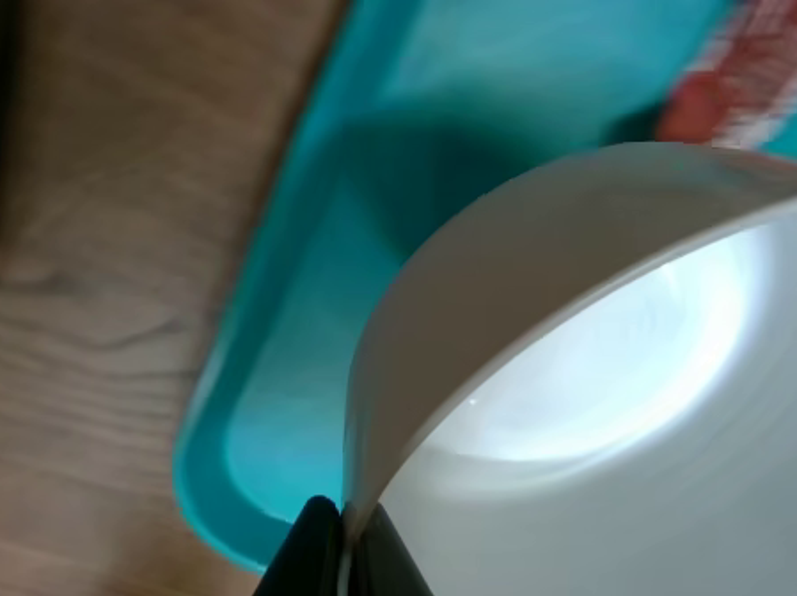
Estimate how far the small white bowl near (627, 391) sits to the left or right of the gripper tips. right by 7.1cm
How far forward is the small white bowl near (627, 391), measured from the fingertips along where the gripper points? 4.9cm
